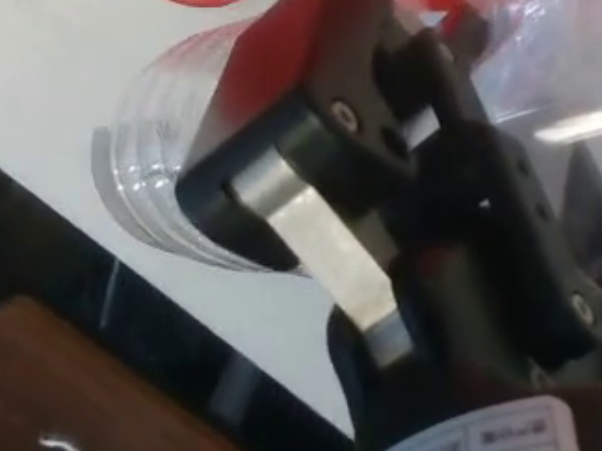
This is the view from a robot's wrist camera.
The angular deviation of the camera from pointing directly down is 56°.
